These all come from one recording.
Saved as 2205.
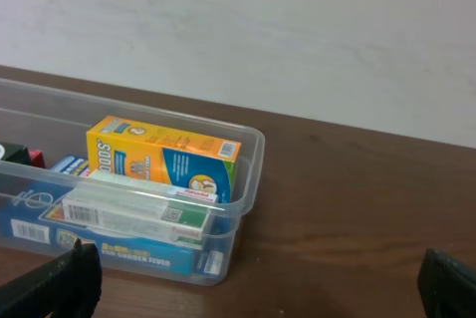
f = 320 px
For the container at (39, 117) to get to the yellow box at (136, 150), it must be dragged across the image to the right.
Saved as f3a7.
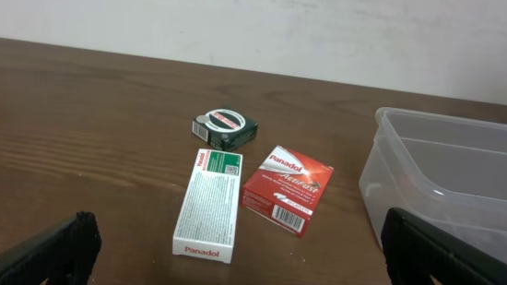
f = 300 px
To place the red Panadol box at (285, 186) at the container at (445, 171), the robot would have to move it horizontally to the right in the image.
